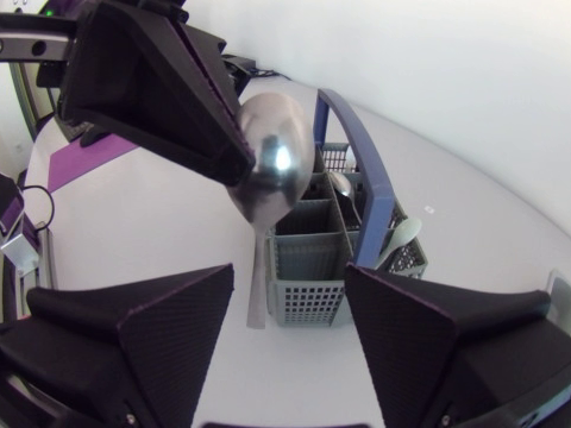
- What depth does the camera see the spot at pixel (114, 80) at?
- 7.3 cm
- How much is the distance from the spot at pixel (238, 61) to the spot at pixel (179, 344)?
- 115.3 cm
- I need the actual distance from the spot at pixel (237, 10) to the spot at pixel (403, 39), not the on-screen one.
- 82.7 cm
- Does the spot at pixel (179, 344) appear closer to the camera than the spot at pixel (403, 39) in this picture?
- Yes
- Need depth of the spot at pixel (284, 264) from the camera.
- 29.1 cm
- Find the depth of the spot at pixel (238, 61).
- 99.0 cm
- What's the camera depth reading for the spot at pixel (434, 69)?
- 53.9 cm
